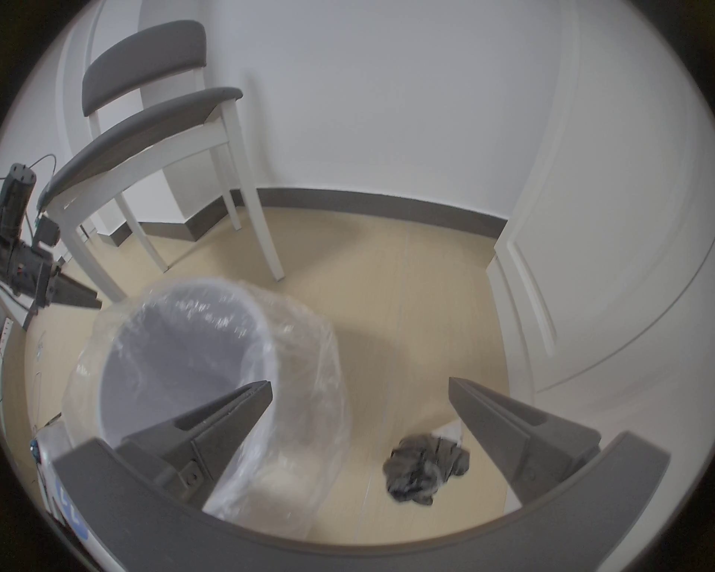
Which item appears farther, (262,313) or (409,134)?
(409,134)

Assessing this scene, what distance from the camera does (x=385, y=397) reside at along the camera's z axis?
318mm

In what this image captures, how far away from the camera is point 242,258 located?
0.560 metres

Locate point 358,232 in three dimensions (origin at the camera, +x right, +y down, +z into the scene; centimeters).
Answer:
(0.3, -18.3, 64.4)

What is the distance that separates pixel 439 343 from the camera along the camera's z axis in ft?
1.270

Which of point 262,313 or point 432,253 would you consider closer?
point 262,313

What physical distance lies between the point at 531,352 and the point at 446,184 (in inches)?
21.70

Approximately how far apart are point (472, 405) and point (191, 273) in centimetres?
75.4

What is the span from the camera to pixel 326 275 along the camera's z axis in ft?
1.684

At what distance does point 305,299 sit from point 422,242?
1.369 ft

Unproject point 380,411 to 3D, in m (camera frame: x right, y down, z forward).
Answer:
(0.040, 0.219, 0.303)

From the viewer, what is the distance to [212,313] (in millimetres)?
189

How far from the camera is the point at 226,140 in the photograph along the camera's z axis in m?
0.231

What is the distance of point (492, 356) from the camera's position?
1.181 feet

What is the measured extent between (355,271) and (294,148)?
1.657 ft

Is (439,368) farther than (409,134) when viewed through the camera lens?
No

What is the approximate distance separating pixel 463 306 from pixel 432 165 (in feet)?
1.465

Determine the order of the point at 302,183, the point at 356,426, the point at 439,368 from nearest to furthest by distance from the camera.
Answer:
the point at 356,426 → the point at 439,368 → the point at 302,183

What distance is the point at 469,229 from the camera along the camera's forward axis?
655 millimetres

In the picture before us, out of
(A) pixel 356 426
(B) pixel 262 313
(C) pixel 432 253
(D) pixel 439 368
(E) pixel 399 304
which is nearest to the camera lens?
(B) pixel 262 313

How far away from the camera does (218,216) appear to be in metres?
0.715

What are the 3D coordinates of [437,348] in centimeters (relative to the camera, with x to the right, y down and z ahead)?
(16.9, 13.0, 37.9)

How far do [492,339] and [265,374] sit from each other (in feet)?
1.532
